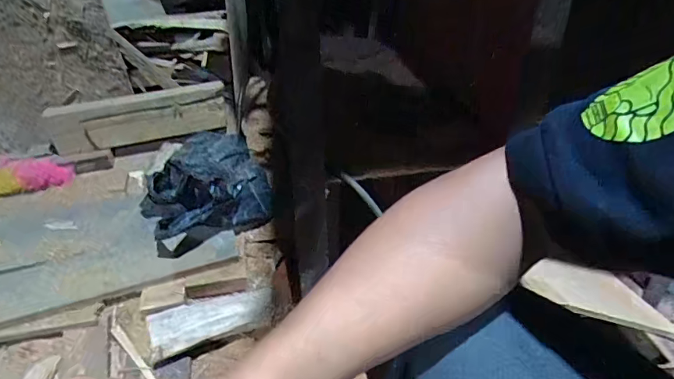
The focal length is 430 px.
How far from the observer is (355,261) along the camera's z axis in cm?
27.3

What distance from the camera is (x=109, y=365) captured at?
70.5cm

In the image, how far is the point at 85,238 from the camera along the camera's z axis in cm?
84.9

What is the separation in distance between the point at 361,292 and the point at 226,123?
0.965 m

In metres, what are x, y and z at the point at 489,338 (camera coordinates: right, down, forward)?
(0.102, 0.100, 0.289)

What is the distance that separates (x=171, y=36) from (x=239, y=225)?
804 millimetres

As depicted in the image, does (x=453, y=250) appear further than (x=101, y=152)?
No

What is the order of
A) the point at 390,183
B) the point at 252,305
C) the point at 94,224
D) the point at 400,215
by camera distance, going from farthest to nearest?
the point at 94,224 > the point at 252,305 > the point at 390,183 > the point at 400,215

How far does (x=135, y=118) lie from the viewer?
1060 mm

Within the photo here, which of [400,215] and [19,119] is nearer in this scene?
[400,215]

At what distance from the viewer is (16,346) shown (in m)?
0.750

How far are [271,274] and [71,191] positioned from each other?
49.9cm

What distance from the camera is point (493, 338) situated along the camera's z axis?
0.289 metres

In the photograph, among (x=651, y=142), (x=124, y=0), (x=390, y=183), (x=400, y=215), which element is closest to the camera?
(x=651, y=142)

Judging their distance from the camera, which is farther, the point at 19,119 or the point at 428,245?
the point at 19,119

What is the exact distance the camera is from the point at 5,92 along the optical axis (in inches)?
38.86

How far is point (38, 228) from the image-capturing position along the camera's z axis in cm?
87.1

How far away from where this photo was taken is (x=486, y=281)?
0.264 meters

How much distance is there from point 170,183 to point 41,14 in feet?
1.471

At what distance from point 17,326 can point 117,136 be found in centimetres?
50.1

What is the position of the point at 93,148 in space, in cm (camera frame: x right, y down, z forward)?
(-59.7, -10.1, 105.6)

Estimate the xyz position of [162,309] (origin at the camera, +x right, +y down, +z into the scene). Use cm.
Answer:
(-30.3, 20.9, 74.8)

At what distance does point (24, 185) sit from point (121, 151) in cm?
21.5
